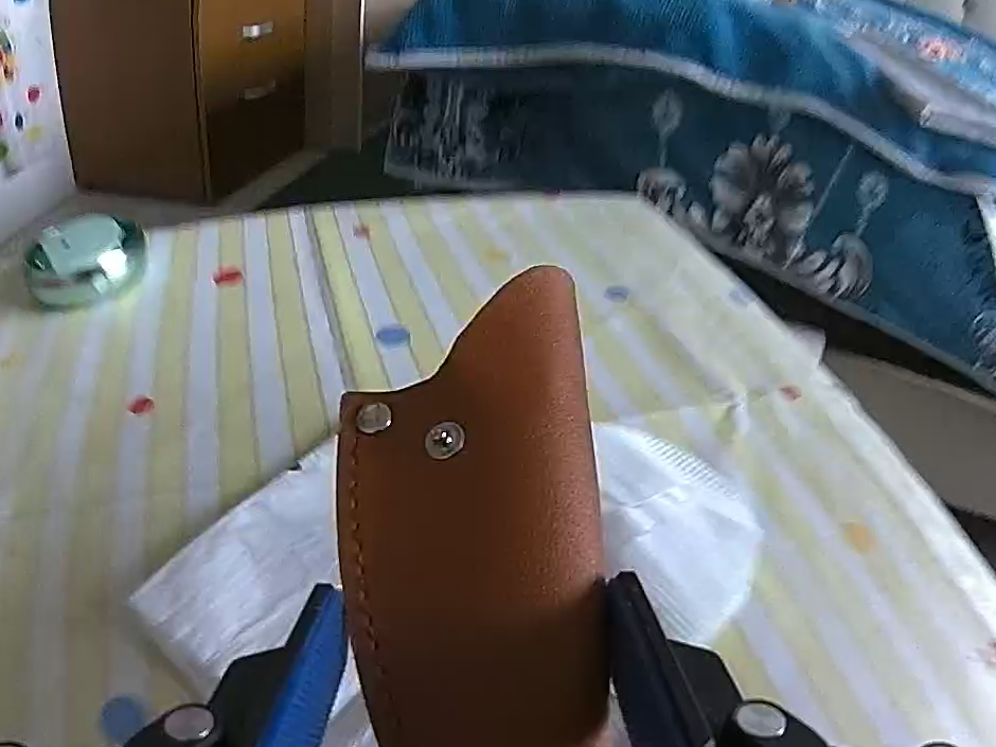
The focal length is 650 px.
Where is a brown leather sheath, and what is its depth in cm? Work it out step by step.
Position in the image: (476, 575)
Edge pixels: (349, 641), (603, 618)
Size in pixels = sqrt((603 - 349)^2 + (641 - 618)^2) = 255 px
Actual size ≈ 4.6 cm
Distance from the camera = focal length * actual size / size in pixels = 650 * 4.6 / 255 = 11.7 cm
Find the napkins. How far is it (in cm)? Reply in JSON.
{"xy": [221, 575], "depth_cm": 17.3}
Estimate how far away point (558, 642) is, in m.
0.112
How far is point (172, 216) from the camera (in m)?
1.179
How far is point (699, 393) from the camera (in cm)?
26.6
